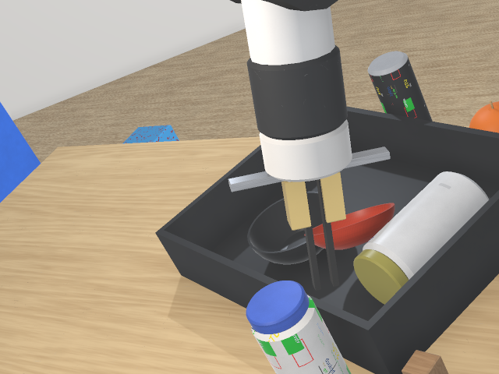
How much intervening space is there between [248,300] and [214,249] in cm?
16.8

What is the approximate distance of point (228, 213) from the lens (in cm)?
121.0

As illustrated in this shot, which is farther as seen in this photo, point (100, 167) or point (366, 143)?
point (100, 167)

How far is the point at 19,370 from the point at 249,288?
0.359 m

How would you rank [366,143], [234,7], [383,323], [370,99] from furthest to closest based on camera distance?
[234,7]
[370,99]
[366,143]
[383,323]

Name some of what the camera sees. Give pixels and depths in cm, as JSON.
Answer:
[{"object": "bowl", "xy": [356, 230], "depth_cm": 95.4}]

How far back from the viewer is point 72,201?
4.989 ft

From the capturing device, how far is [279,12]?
0.575 m

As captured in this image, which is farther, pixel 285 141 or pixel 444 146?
pixel 444 146

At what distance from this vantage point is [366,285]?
3.178ft

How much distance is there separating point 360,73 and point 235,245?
7.612ft

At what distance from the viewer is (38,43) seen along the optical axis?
4.418 m

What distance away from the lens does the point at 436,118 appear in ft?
9.595

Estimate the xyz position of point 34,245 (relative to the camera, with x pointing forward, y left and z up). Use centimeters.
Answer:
(144.9, 34.5, -9.3)

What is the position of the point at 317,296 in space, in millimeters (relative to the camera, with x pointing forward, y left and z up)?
(1033, -78, -125)

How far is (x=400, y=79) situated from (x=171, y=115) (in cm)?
278.1

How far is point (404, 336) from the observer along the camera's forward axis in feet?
2.864

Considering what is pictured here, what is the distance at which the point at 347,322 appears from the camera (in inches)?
34.19
